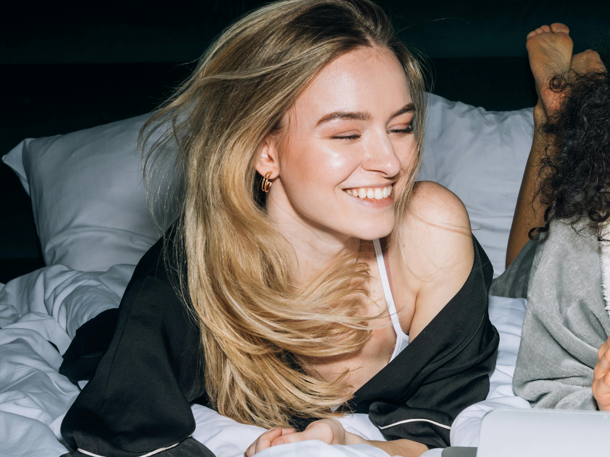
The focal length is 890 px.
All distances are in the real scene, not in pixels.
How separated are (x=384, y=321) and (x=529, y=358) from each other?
0.21 meters

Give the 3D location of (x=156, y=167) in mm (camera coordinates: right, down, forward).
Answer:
(-307, -130, 1879)

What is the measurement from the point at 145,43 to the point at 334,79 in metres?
1.36

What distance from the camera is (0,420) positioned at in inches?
48.5

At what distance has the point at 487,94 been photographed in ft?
7.65

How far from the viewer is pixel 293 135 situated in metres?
1.17

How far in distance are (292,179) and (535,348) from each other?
16.0 inches

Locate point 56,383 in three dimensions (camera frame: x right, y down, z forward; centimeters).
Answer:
(-38, 24, 143)

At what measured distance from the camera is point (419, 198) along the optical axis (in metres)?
1.30

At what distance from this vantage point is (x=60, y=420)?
1282 millimetres

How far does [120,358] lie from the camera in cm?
105

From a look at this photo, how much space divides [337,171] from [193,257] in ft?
0.73

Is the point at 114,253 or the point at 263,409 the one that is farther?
the point at 114,253

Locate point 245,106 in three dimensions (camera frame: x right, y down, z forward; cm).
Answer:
(-8, -16, 119)

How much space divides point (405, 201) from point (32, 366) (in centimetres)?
68

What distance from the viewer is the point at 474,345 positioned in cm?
123

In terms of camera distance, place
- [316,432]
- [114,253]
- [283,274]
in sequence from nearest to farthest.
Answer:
[316,432] < [283,274] < [114,253]

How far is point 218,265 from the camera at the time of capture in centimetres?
119

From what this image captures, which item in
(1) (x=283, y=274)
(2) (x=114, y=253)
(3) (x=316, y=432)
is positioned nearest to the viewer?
(3) (x=316, y=432)

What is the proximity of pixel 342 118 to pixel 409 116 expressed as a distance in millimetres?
107

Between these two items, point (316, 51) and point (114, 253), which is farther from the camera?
point (114, 253)

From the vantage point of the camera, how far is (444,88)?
2.34 m

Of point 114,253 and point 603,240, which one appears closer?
point 603,240
